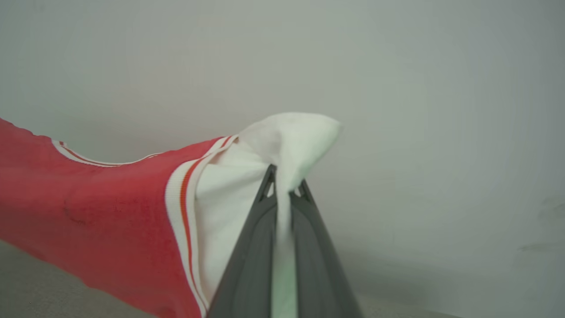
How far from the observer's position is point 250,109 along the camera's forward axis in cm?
28.1

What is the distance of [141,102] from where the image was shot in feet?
0.98

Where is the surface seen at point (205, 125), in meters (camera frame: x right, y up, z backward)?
(-0.109, 0.047, -0.304)

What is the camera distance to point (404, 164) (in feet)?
0.97

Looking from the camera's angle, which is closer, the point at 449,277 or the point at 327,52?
the point at 327,52

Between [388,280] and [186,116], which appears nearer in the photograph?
[186,116]

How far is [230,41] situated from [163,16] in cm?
7.8

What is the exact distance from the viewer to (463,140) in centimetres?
26.4

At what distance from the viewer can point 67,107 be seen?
0.32 meters

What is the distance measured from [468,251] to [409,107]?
31.6 cm

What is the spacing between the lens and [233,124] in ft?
0.98

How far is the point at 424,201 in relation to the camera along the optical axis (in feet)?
1.07

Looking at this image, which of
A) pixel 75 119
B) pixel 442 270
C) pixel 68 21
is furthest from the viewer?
pixel 442 270

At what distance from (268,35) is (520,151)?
340 mm

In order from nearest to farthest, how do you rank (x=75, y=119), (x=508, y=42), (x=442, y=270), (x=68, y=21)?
(x=508, y=42)
(x=68, y=21)
(x=75, y=119)
(x=442, y=270)

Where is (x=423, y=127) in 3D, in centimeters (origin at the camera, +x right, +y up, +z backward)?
(17.2, 3.8, -26.3)

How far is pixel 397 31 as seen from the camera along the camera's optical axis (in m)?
0.21

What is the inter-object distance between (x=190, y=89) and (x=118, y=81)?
0.10 metres

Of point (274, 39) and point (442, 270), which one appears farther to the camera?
point (442, 270)

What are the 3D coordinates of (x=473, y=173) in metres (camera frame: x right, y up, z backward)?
(0.258, -0.020, -0.287)

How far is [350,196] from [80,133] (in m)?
0.46

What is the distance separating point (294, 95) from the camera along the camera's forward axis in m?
0.26

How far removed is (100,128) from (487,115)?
540 millimetres
